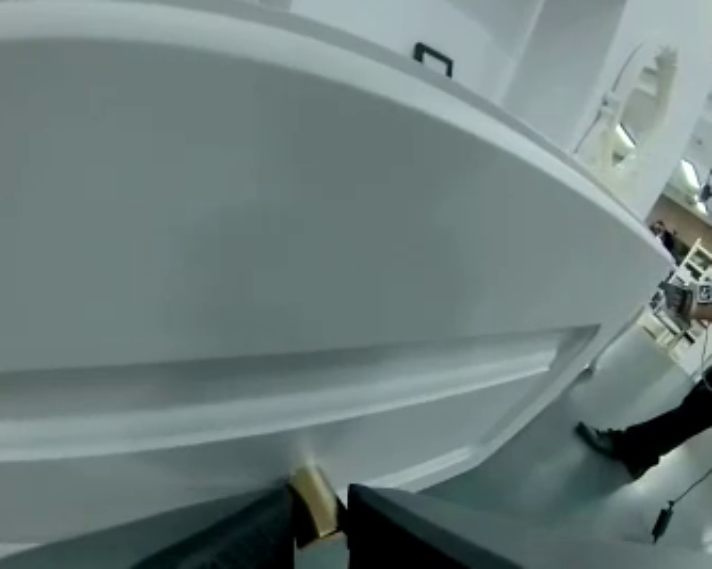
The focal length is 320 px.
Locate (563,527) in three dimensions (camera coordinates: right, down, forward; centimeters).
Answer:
(70.3, 75.4, 79.2)

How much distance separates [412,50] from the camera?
0.693m

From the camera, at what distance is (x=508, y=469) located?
0.934 metres

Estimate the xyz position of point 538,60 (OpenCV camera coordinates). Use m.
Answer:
(0.508, -0.625, 0.773)

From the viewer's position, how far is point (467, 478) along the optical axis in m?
0.856

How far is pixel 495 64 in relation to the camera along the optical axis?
0.805 meters

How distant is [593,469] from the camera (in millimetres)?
1056

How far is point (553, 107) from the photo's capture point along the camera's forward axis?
76.2 cm

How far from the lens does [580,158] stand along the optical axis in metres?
1.152

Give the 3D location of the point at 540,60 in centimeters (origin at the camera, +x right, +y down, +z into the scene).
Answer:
(51.1, -62.2, 76.8)

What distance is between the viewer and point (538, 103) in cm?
79.5

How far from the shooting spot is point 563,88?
730mm
